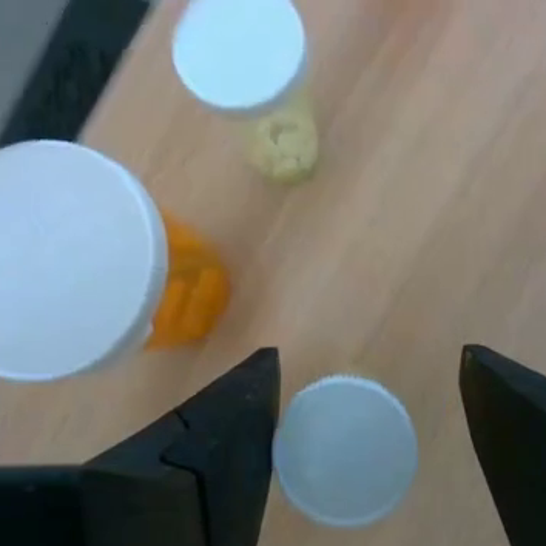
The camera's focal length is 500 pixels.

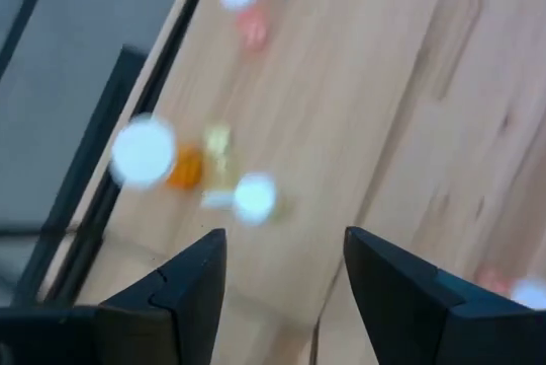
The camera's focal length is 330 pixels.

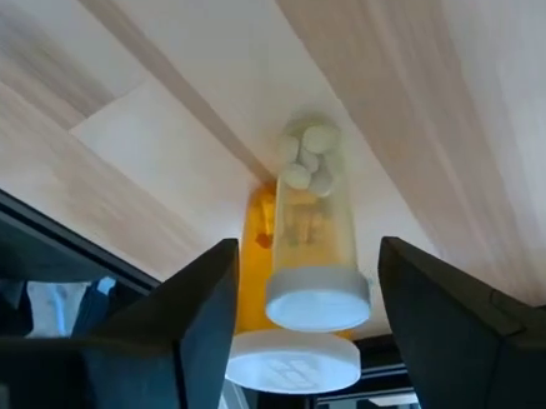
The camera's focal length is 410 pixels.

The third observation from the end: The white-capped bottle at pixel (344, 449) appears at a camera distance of 10 centimeters.
